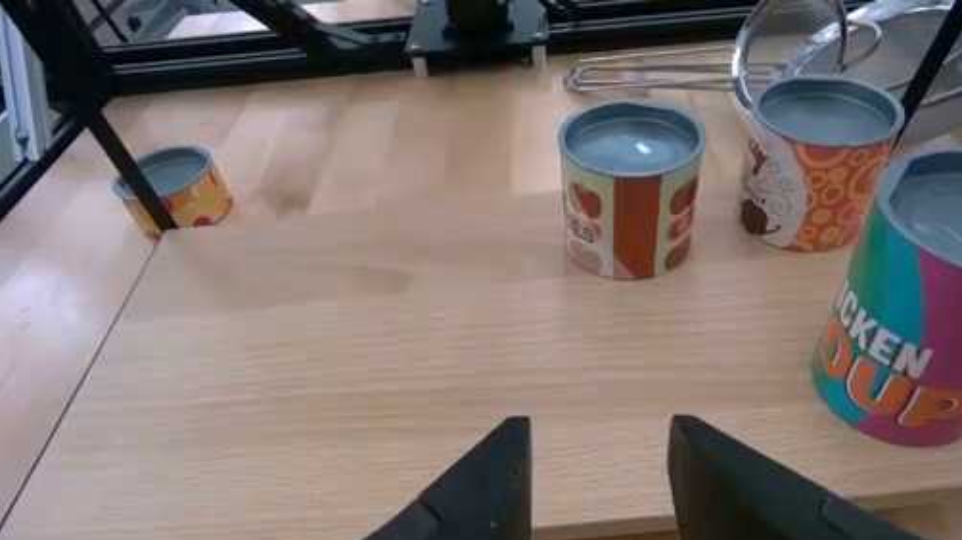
The red-patterned can located at 823,121 lies to the gripper's right.
Looking through the camera, the red-patterned can located at 823,121 is about 28.8 centimeters away.
The in-plane displacement between the gripper axis and the green-and-red labelled can located at 631,140 amounts to 2.6 centimeters right and 4.4 centimeters up.
Along where the gripper points, the separation between its tips and the green-and-red labelled can located at 631,140 is 20.8 centimeters.
